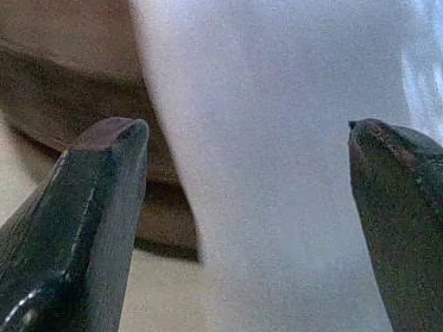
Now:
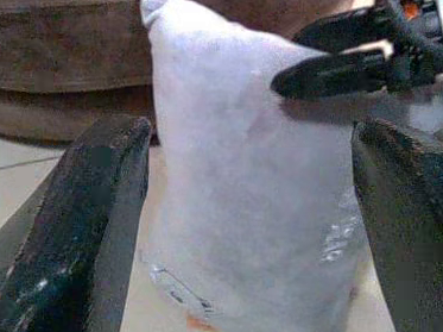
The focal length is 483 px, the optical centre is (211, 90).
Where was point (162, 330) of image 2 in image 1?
out of view
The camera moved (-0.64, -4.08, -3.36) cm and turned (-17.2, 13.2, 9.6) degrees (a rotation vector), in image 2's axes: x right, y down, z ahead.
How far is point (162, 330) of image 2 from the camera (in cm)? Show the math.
Same point in image 1: out of view, so can't triangulate
Depth ≈ 58.0 cm
